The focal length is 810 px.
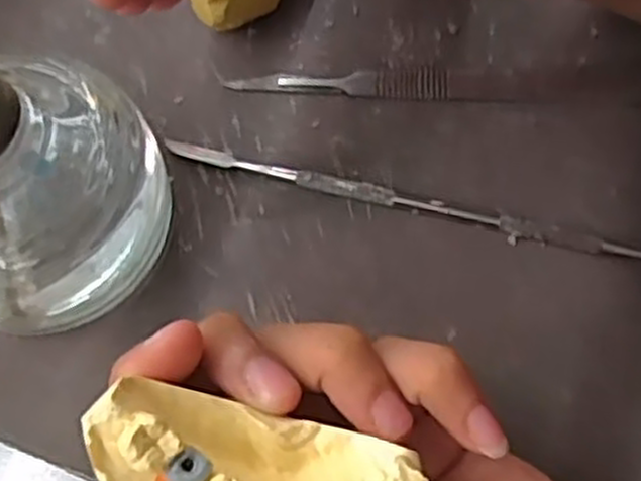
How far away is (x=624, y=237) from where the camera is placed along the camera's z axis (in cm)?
24.0

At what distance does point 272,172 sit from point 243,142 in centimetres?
1.5

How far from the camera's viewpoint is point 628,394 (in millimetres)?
224

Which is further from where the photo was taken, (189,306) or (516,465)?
(189,306)

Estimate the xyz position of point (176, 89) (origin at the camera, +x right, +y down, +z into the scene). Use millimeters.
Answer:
(-47, -49, 266)

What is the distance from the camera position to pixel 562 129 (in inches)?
9.81

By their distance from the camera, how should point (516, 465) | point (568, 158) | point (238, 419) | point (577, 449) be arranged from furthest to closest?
point (568, 158) > point (577, 449) > point (516, 465) > point (238, 419)

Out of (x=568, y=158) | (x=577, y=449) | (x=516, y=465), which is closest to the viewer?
(x=516, y=465)

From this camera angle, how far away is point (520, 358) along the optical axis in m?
0.226

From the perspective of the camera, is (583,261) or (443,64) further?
(443,64)

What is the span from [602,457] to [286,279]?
102 mm

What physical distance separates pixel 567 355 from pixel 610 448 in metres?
0.027

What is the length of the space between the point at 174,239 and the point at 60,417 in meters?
0.060

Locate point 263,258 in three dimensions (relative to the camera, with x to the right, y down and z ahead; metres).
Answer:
(-0.017, 0.005, 0.244)

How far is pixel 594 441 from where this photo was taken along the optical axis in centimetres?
21.9

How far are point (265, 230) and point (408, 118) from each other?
0.058 metres

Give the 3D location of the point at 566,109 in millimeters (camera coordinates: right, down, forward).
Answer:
(78, -41, 251)

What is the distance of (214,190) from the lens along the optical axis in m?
0.252

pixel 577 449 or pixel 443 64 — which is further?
pixel 443 64

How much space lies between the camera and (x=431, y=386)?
16.8cm

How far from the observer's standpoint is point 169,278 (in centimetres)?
24.3

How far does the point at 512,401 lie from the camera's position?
8.77 inches

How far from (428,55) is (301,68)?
0.138 feet
